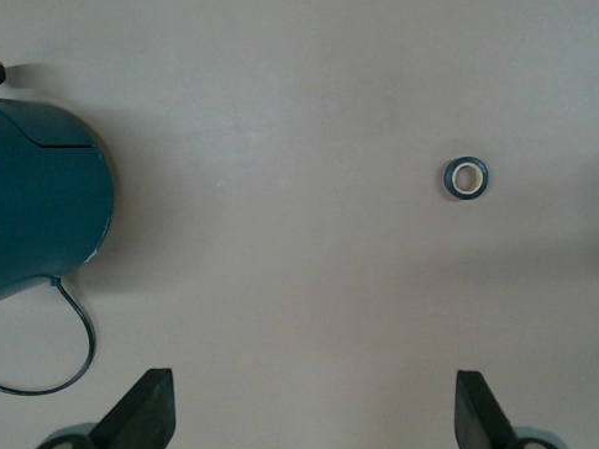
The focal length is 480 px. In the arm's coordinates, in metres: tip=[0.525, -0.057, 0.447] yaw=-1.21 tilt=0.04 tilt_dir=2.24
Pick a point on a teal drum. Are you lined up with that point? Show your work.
Teal drum: pixel (20, 210)
Where the gripper would land: (352, 233)
Offset right in the picture ≈ -0.306 m
Offset up in the picture ≈ 0.050 m
Picture right, in the arm's axes = (cos(yaw), sin(yaw)) = (cos(-1.21), sin(-1.21)) = (0.353, -0.936)
Picture up, in the arm's axes = (-sin(yaw), cos(yaw)) = (0.936, 0.353)
Move = offset right × picture right + offset up × picture up = -0.306 × (0.353, -0.936) + 0.050 × (0.936, 0.353) = (-0.061, 0.304) m
Goal = tip + move = (0.525, -0.057) + (-0.061, 0.304) = (0.464, 0.247) m
Distance to move = √((-0.061)² + 0.304²) = 0.310 m
Lined up (within 0.02 m)? 0.310 ≥ 0.02, so no
